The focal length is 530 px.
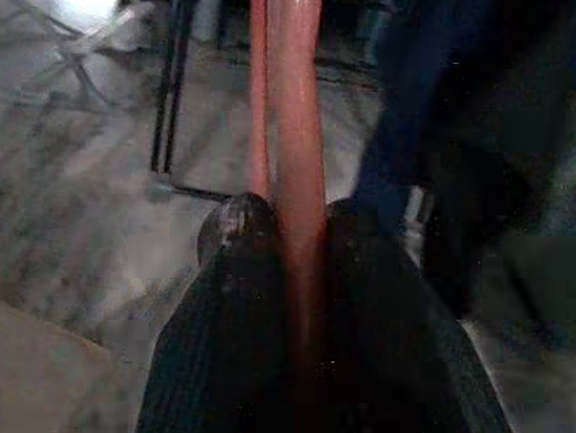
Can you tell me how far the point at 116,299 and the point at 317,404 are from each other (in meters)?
0.859

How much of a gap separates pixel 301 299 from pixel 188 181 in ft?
3.515

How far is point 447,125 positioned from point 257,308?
34.6 centimetres

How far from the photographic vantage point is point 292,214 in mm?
80

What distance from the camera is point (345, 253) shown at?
2.90 inches

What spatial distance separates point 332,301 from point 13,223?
1014mm

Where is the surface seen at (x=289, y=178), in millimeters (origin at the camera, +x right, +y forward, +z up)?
(0, 81, 6)

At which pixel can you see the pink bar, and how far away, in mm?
(295, 98), 82 mm

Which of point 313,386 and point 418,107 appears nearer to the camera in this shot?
point 313,386

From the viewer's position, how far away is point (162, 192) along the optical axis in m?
1.037

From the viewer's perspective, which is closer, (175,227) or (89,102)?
(175,227)

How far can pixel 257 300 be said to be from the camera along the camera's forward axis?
0.065 meters

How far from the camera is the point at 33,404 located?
72.9cm

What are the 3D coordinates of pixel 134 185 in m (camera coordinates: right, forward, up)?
(-0.320, 1.082, 0.064)

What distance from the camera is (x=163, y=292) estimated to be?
899 mm

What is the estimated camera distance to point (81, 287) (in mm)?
875

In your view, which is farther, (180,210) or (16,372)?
(180,210)

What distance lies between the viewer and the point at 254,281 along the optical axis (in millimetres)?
67
